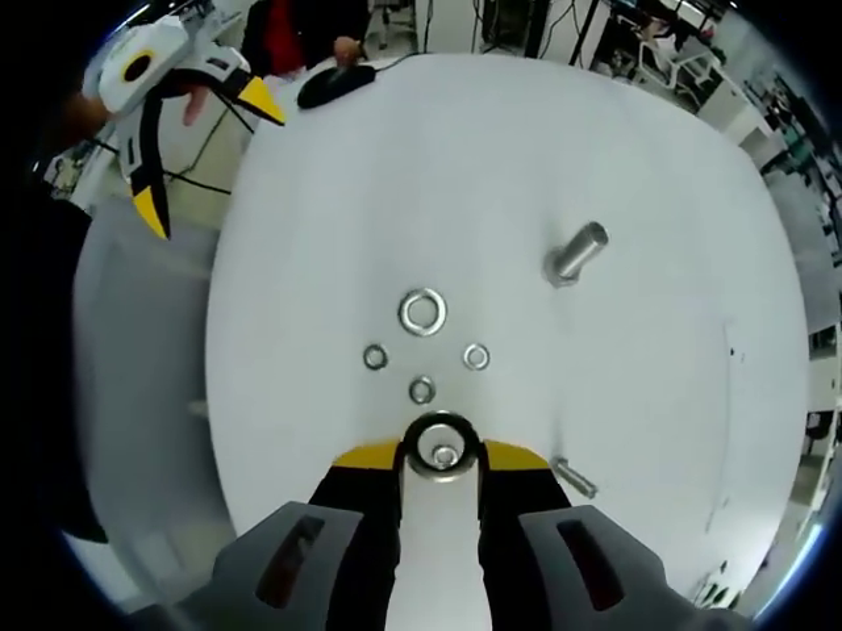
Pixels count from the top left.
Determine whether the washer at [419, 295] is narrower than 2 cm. no
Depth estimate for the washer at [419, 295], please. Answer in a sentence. The camera is 20.9 cm from the washer at [419, 295].
